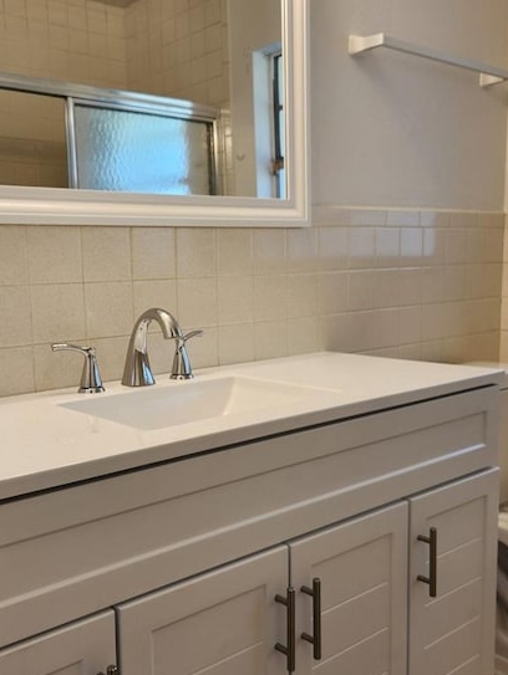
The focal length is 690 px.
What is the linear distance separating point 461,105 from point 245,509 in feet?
5.13

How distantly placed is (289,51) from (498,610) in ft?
5.12

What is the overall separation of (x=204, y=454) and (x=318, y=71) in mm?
1110

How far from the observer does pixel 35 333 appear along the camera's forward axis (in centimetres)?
124

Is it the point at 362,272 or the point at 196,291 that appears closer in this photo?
the point at 196,291

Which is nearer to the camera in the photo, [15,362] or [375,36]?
[15,362]

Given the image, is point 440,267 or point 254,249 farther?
point 440,267

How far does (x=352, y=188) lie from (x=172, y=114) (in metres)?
0.55

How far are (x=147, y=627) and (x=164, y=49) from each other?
1107 millimetres

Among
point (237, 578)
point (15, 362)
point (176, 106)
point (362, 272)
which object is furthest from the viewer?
point (362, 272)

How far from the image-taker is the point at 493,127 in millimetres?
2200

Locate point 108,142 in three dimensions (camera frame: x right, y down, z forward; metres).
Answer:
(-0.28, -0.38, 1.34)

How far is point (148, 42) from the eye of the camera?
1386 millimetres

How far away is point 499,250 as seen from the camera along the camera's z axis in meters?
2.28

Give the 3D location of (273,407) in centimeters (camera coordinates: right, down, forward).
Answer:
(3, 11, 108)

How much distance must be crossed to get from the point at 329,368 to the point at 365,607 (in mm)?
496

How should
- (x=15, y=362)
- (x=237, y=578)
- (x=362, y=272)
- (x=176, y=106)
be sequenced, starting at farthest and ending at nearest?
(x=362, y=272) > (x=176, y=106) > (x=15, y=362) > (x=237, y=578)

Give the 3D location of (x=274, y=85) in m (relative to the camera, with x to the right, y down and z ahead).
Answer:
(0.05, -0.58, 1.59)

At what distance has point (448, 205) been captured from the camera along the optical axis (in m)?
2.07

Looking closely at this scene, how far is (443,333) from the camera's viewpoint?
2.09 m

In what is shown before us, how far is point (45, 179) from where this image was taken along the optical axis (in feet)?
4.08

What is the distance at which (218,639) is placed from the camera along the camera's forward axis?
96 cm

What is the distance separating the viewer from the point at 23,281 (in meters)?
1.22
